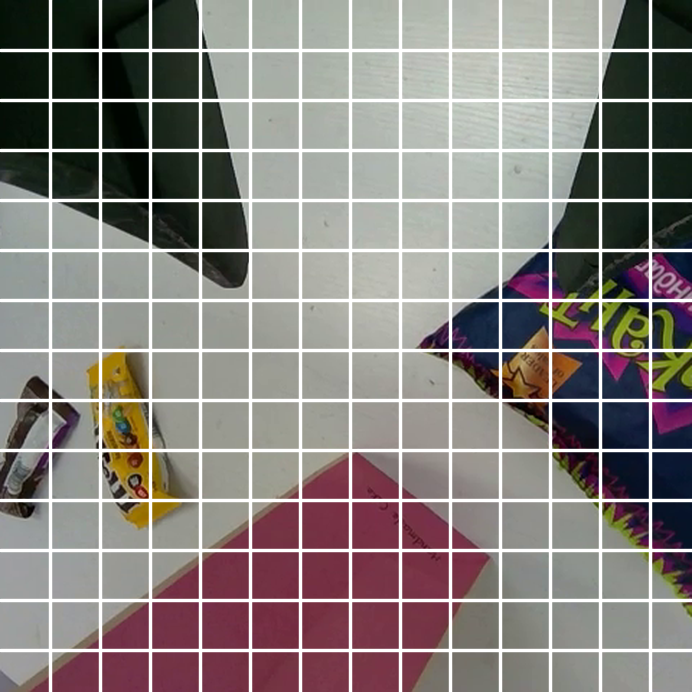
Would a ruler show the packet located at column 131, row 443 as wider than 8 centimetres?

No.

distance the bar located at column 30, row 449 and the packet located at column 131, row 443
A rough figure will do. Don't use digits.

Twelve centimetres.

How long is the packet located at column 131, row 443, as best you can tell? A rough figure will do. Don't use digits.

Thirteen centimetres.

